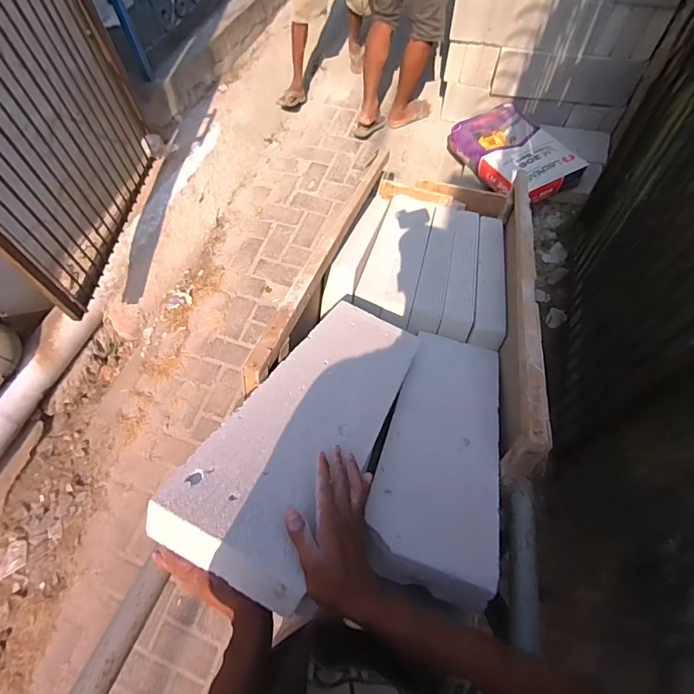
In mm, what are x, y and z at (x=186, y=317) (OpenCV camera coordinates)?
(-683, -127, 1775)

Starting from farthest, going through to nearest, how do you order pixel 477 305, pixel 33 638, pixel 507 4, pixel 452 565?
pixel 507 4 → pixel 33 638 → pixel 477 305 → pixel 452 565

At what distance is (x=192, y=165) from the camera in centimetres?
197.6

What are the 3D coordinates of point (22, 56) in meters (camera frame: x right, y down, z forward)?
(-0.913, -0.817, 1.173)

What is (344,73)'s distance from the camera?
2.336m

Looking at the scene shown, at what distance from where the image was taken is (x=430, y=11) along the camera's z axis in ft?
5.581

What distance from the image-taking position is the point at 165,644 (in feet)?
4.217

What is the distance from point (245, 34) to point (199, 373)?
75.47 inches

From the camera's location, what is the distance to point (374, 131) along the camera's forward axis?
210.1cm

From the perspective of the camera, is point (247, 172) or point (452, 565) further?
point (247, 172)

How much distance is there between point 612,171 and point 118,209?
173.4cm

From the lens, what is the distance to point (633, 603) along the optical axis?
762 millimetres

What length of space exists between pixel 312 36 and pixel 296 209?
92.9 cm

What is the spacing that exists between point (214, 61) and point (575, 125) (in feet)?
5.963

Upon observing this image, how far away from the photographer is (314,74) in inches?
93.60

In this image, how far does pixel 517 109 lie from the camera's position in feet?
6.365

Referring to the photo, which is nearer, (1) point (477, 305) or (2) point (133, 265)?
(1) point (477, 305)

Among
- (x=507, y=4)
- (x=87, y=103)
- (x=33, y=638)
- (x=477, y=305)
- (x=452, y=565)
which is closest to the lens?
(x=452, y=565)

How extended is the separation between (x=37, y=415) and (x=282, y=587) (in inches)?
61.57

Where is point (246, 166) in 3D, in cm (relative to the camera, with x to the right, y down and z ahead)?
(-50.2, -90.0, 207.7)

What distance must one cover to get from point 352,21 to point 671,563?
102.96 inches

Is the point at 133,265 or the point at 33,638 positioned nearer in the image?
the point at 33,638

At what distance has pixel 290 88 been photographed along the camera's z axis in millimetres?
2135
